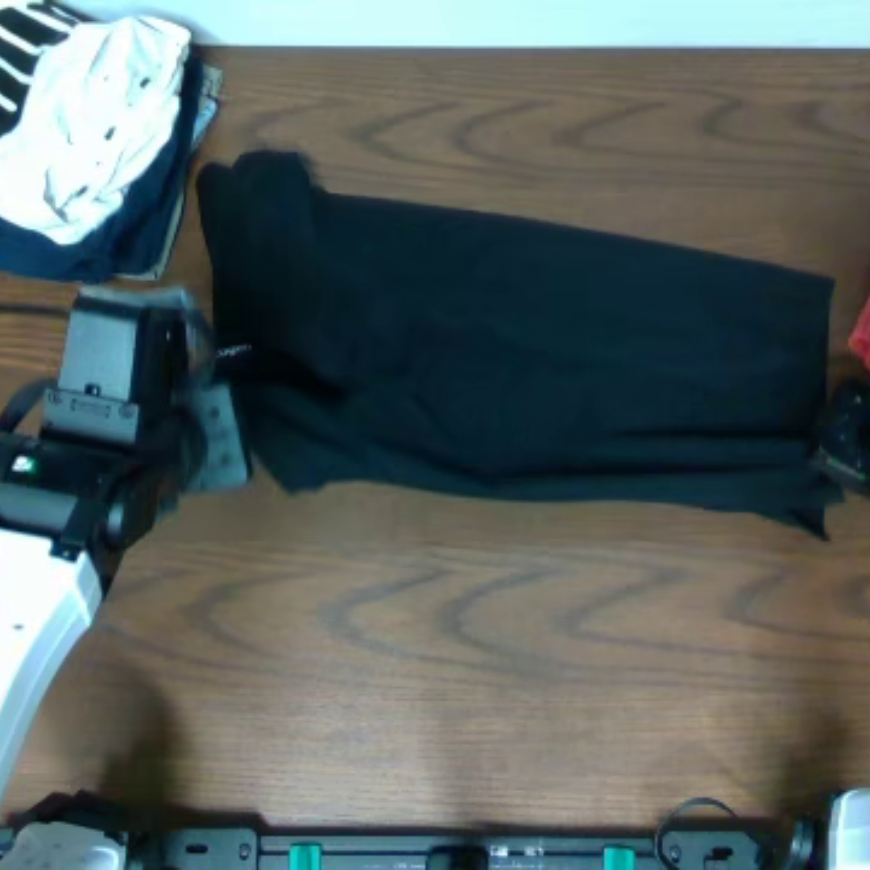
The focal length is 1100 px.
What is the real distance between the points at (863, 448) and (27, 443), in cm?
56.1
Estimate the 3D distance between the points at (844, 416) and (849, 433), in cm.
1.3
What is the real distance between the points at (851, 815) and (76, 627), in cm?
47.1
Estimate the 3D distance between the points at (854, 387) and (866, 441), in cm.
4.2
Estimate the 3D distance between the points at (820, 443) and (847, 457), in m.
0.02
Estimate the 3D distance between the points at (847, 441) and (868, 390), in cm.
4.3
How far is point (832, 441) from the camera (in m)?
0.78
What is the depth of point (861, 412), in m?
0.78
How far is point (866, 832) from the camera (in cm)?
64.3
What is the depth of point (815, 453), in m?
0.78
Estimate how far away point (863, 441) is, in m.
0.77
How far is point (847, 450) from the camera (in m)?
0.78
